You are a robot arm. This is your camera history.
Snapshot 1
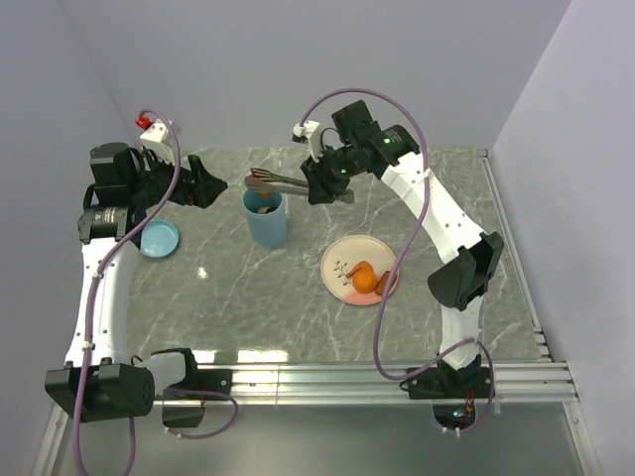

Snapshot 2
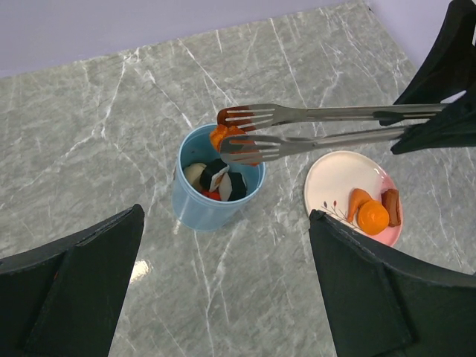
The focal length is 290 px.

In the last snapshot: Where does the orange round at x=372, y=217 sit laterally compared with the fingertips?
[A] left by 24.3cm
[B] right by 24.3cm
[B]
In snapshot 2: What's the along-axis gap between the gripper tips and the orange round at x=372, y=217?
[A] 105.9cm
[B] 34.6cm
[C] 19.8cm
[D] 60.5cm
[C]
